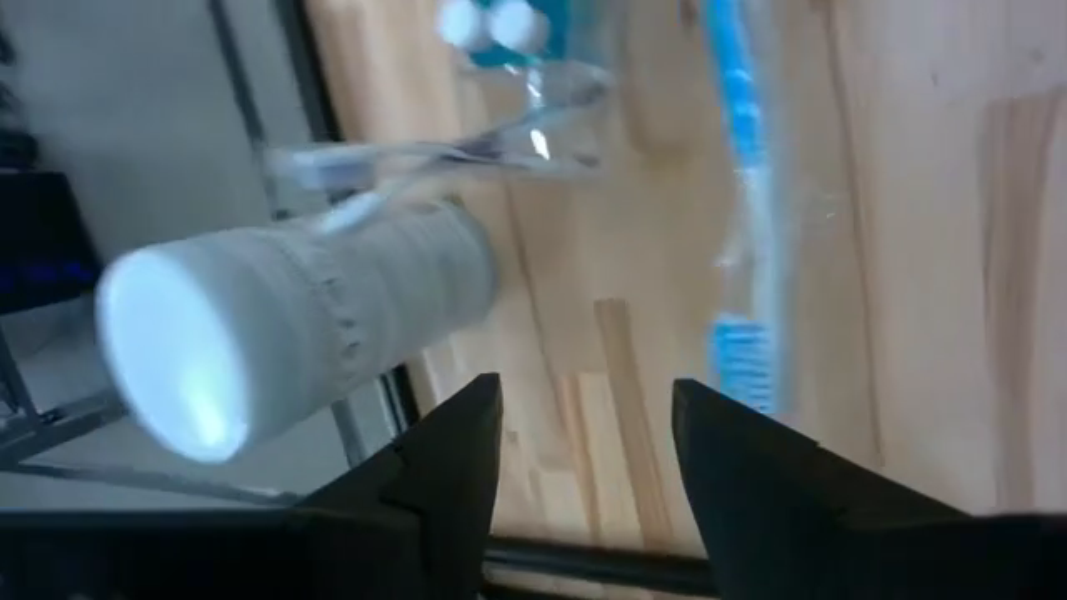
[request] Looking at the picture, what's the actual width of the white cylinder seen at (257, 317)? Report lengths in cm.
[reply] 9.3 centimetres
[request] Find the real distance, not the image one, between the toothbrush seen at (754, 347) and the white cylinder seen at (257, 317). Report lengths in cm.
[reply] 28.1 centimetres
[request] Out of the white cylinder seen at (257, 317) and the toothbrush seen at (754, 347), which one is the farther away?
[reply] The toothbrush
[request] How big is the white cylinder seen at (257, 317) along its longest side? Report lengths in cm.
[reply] 22.7 centimetres
